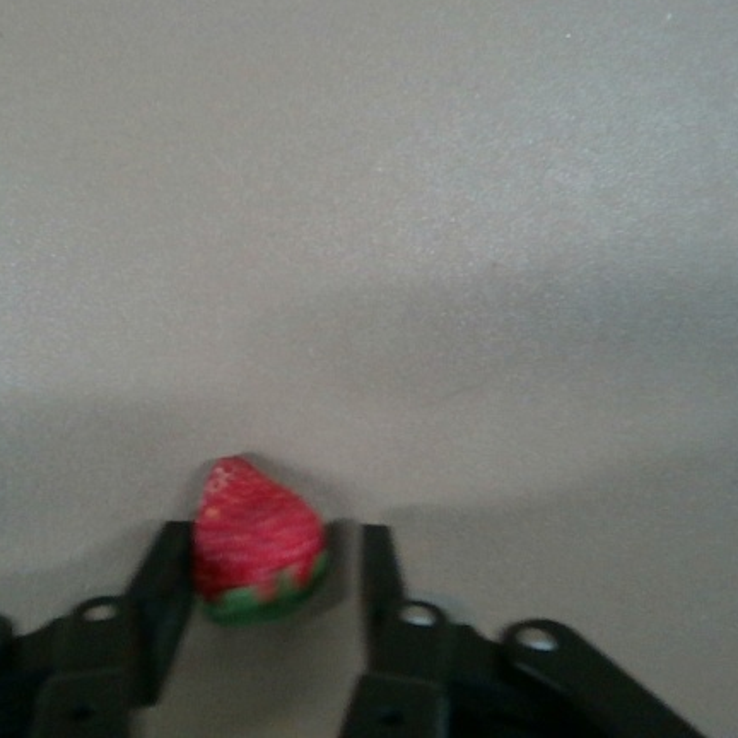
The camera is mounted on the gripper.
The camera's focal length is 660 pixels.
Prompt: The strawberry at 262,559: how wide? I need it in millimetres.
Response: approx. 29 mm

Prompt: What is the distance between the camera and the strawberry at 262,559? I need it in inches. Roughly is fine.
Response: approx. 6 in

